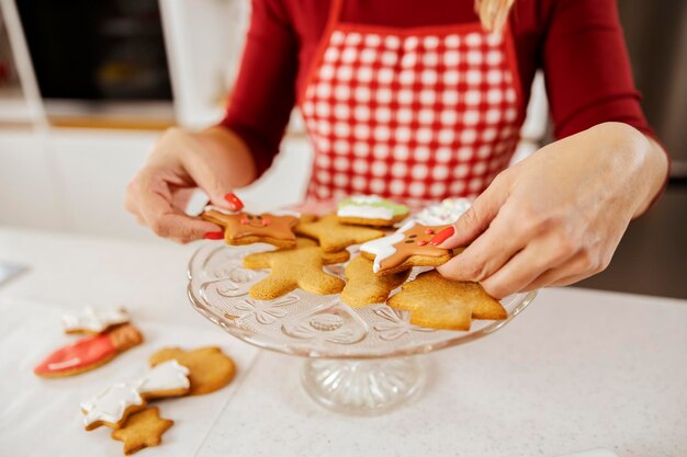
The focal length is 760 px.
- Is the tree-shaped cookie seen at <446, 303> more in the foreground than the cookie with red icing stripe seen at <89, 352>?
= yes
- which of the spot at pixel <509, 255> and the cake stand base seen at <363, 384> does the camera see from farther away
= cake stand base seen at <363, 384>
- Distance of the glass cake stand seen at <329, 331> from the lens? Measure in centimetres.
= 58.0
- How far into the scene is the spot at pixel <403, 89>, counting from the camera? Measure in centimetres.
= 86.1
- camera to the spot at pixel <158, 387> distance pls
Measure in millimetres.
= 649
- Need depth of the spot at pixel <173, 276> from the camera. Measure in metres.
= 0.868
